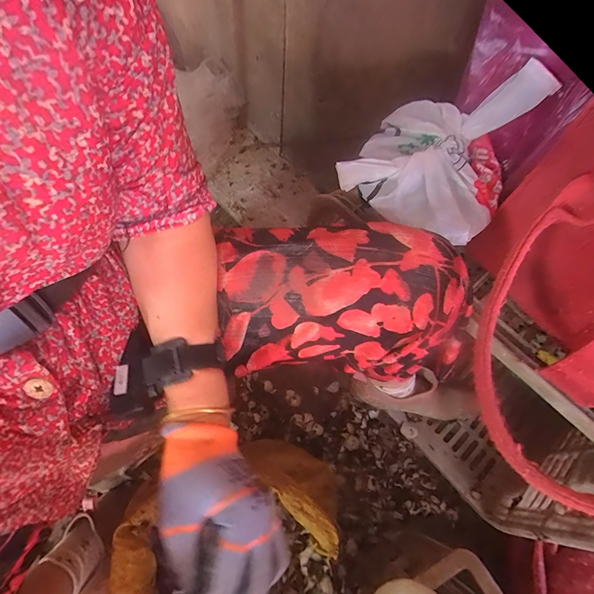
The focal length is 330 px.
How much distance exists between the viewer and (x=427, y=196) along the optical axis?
33.5cm

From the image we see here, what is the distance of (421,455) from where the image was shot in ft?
2.223

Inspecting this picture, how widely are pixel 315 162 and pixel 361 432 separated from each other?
0.686 meters

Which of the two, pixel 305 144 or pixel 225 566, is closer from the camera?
pixel 225 566

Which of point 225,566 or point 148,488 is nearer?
point 225,566

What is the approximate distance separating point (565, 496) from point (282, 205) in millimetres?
840

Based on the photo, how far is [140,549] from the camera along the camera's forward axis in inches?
15.95

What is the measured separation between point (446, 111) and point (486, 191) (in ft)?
0.332

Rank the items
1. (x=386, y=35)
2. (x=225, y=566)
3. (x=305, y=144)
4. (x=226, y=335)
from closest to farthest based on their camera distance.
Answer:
1. (x=225, y=566)
2. (x=226, y=335)
3. (x=386, y=35)
4. (x=305, y=144)

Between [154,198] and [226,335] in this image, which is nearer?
[154,198]

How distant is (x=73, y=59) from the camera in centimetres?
15.6

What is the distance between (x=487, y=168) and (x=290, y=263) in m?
0.250

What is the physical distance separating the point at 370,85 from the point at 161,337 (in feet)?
1.987

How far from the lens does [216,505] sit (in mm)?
219

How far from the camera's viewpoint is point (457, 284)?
0.818ft

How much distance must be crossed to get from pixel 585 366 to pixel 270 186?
2.765ft

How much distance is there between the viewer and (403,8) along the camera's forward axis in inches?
18.64

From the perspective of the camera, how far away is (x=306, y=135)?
0.865 meters

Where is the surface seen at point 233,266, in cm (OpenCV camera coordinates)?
(-5.7, -2.7, 30.1)

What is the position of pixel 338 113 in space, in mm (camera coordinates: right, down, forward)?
(91, -401, 729)

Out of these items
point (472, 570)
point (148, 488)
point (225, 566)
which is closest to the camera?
point (225, 566)

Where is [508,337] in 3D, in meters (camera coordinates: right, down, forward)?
(0.217, 0.041, 0.341)

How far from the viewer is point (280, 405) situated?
712 millimetres
